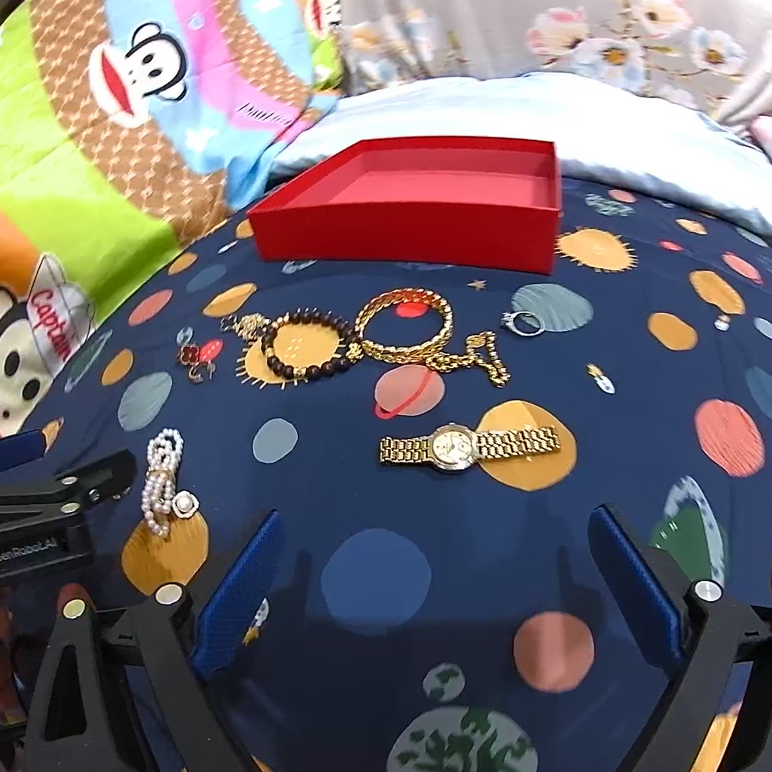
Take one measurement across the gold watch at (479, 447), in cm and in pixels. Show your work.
True span ≈ 8.0 cm
Endpoints: (379, 447), (559, 447)
Span in pixels = 559 - 379 = 180 px
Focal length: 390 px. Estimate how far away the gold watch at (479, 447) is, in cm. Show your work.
Distance from the camera = focal length * true span / span in pixels = 390 * 8.0 / 180 = 17.3 cm
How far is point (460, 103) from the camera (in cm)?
66.1
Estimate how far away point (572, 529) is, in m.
0.144
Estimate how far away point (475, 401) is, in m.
0.189
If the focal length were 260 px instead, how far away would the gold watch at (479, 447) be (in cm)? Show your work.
Distance from the camera = focal length * true span / span in pixels = 260 * 8.0 / 180 = 11.6 cm
